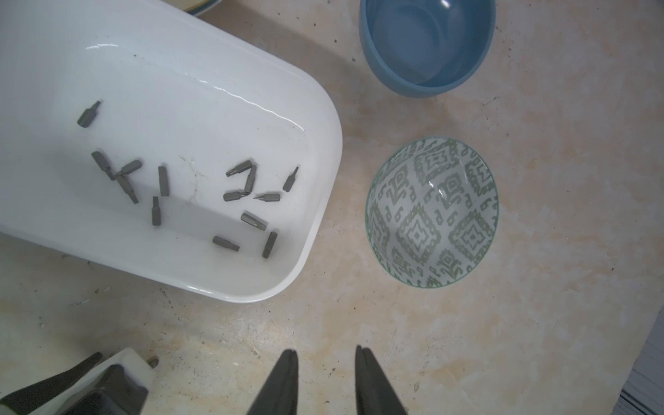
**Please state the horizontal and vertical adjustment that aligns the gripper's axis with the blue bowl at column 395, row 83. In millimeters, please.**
51 millimeters to the right; 94 millimeters up

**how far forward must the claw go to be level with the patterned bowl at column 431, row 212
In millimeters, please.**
156 millimeters

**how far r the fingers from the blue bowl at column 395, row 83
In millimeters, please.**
196 millimeters

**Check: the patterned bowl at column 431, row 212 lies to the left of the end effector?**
no

